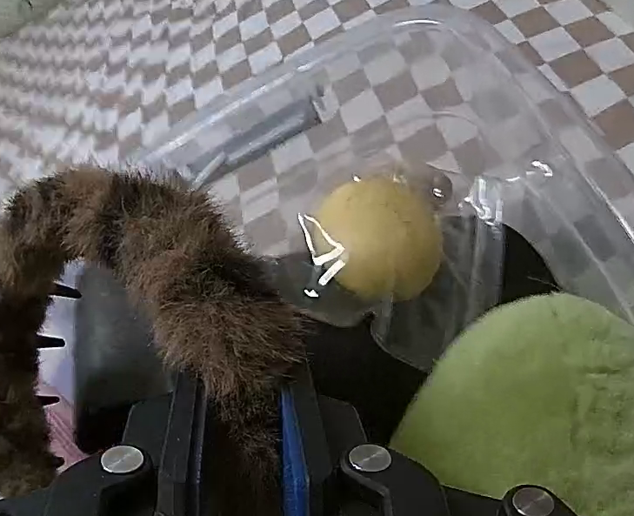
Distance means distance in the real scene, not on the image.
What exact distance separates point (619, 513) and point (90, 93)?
0.802 meters

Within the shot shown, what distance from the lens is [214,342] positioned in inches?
3.83

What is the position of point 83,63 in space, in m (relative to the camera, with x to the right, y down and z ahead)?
(-0.383, -0.324, 0.794)

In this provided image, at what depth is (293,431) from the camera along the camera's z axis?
8.6cm

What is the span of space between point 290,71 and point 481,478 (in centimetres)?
20.4

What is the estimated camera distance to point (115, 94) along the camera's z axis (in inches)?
27.02

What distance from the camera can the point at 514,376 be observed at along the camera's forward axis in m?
0.120

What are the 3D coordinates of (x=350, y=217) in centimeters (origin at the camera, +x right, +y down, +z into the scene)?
(1.4, -1.7, 22.3)

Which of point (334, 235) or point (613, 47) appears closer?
point (334, 235)

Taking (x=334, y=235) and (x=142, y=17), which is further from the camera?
(x=142, y=17)

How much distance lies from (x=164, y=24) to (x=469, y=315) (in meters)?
0.684

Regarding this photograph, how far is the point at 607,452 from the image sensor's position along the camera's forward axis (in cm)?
10.3

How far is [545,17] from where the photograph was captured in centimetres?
44.6

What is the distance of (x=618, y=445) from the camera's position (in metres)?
0.104

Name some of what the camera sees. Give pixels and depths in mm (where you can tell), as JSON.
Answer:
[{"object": "bag", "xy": [382, 244], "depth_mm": 217}, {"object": "green plush", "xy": [551, 405], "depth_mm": 111}, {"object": "clear plastic container", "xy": [612, 161]}, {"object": "furry brown leopard-print headband", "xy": [169, 283], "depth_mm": 102}]

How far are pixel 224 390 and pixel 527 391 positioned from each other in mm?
69

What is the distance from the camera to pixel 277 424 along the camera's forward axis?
95 mm

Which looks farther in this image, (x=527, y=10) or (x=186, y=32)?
(x=186, y=32)
